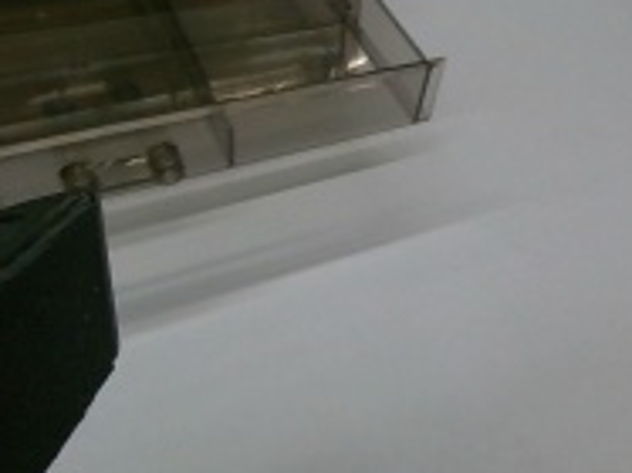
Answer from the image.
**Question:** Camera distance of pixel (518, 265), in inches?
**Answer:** Approximately 10.7 in.

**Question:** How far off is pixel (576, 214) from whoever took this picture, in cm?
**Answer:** Approximately 29.0 cm.

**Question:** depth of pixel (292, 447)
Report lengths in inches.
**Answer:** Approximately 8.7 in.

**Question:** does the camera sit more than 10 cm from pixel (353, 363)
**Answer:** Yes.

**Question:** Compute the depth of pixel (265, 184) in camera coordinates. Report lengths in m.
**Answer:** Approximately 0.294 m.

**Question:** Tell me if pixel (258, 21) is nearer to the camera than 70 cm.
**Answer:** Yes.

